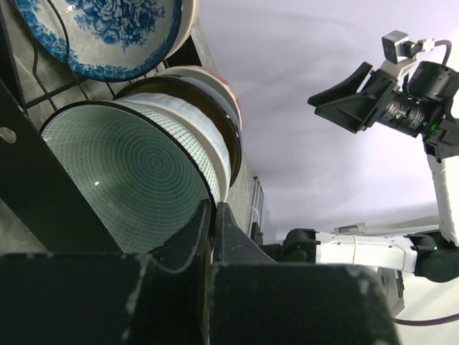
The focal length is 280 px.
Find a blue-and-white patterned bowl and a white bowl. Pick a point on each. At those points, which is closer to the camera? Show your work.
Blue-and-white patterned bowl: at (120, 39), depth ~ 24.4 cm
White bowl: at (144, 187), depth ~ 19.0 cm
Depths: 19.0 < 24.4
Answer: white bowl
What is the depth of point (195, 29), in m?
0.60
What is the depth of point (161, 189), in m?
0.19
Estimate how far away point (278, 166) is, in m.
0.86
